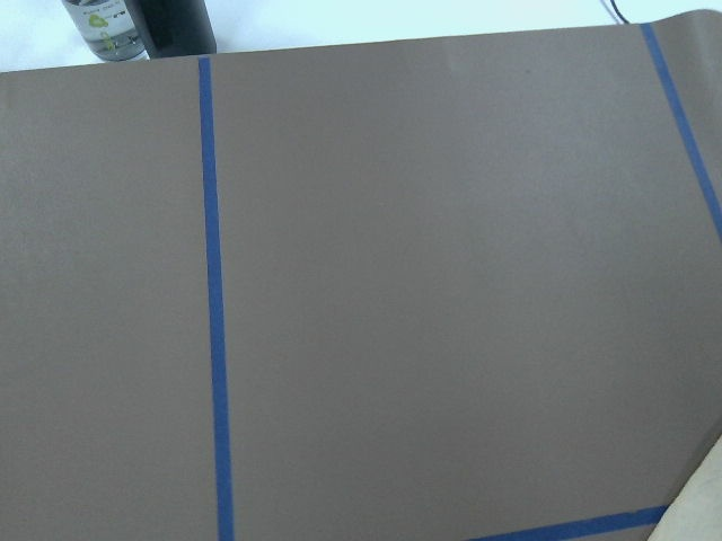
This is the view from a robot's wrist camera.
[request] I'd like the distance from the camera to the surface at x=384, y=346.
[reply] Depth: 37.6 centimeters.
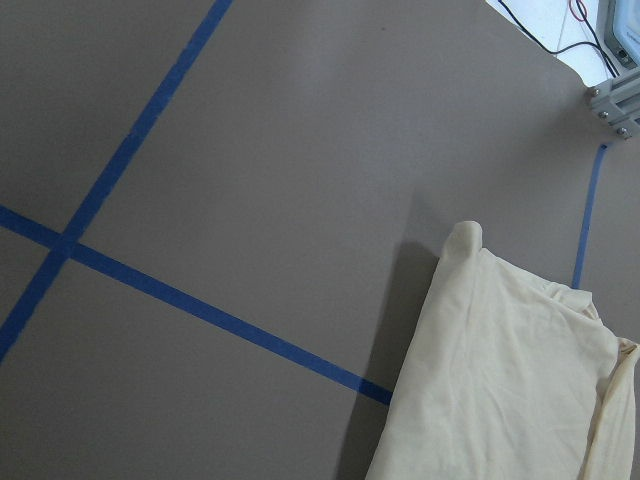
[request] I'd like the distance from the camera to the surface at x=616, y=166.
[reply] Depth: 51.2 centimeters.
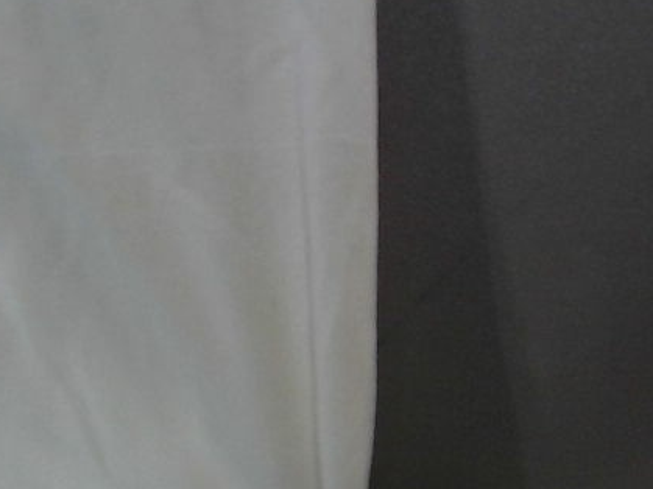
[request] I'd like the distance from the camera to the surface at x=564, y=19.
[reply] Depth: 14.9 centimeters.
